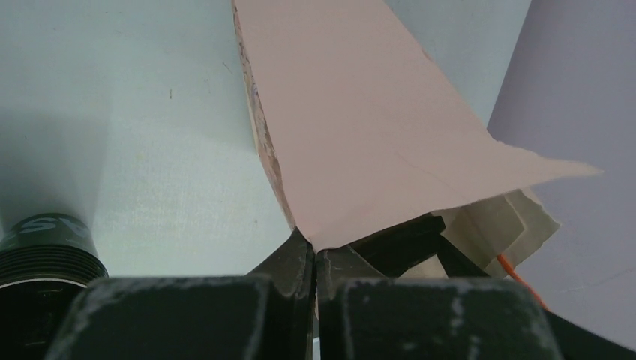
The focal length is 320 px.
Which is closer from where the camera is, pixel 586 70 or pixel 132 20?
pixel 132 20

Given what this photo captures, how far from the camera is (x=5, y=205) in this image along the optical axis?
0.951ft

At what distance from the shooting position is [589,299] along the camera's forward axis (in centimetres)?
60.0

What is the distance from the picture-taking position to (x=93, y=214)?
13.05 inches

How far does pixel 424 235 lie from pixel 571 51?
668 millimetres

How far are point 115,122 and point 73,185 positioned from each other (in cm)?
7.4

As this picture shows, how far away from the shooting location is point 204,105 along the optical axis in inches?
14.04

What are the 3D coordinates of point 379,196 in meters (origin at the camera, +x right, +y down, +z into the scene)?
(0.023, 0.006, 0.123)

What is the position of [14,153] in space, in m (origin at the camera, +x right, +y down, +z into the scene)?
(-0.268, -0.025, 0.281)

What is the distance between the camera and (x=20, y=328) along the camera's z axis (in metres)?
0.221

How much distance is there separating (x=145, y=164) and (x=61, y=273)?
15.1 centimetres

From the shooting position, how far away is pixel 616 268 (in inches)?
22.53

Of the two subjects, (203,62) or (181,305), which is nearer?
(181,305)

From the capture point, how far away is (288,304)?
44 mm

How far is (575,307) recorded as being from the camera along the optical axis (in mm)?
616

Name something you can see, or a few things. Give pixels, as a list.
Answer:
- pink paper bag (360, 127)

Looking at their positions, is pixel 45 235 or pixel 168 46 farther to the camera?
pixel 168 46

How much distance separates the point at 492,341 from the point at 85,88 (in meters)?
0.365
